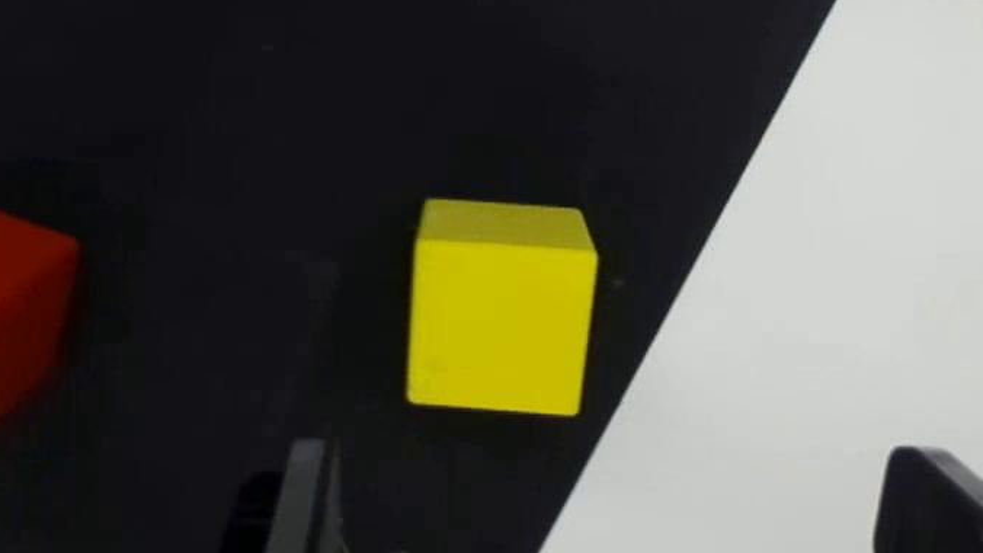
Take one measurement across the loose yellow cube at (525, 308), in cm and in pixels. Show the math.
Actual size ≈ 5.0 cm
Endpoints: (409, 300), (592, 314)
Apparent size = √((592 - 409)² + (314 - 300)²) = 184 px
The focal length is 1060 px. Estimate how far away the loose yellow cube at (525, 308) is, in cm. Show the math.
Distance from the camera = focal length × actual size / apparent size = 1060 × 5.0 / 184 = 28.8 cm
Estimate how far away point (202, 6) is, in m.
0.321
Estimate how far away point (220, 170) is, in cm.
34.0
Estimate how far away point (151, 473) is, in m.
0.387
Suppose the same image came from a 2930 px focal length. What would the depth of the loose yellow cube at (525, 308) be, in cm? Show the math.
Distance from the camera = focal length × actual size / apparent size = 2930 × 5.0 / 184 = 79.6 cm
